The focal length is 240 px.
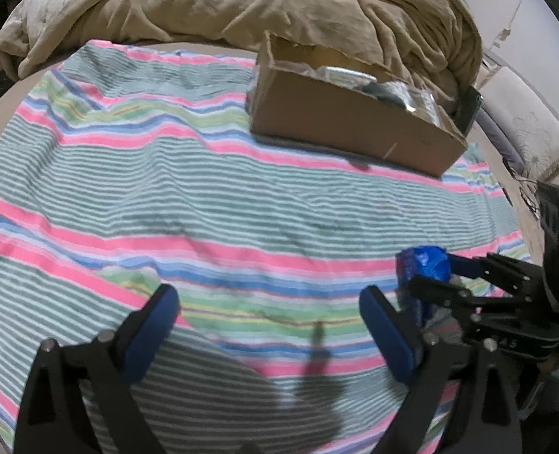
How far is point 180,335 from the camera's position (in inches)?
4.06

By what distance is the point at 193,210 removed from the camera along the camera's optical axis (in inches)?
5.70

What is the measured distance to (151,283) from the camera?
120 millimetres

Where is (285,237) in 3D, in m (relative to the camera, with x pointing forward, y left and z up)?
(0.160, -0.004, -0.007)

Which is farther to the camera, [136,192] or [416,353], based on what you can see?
[136,192]

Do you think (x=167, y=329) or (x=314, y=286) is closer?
(x=167, y=329)

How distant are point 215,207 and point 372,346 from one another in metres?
0.156

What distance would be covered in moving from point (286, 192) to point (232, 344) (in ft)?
0.370

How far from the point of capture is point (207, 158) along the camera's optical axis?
0.162 meters

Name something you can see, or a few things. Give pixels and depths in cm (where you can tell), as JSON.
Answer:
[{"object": "rumpled tan duvet", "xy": [229, 9]}, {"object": "pillow", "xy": [527, 136]}, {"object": "striped sheet", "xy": [229, 213], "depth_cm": 15.4}]

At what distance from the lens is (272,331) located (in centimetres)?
14.5

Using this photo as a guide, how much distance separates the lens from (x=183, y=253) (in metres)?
0.137

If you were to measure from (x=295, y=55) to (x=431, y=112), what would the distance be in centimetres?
19.0

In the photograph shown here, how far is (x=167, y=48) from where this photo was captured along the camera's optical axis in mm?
306

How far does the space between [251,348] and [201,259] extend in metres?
0.066

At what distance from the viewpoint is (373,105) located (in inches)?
6.63

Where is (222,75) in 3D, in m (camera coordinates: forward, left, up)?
(0.240, 0.067, 0.185)

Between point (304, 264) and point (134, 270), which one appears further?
point (304, 264)
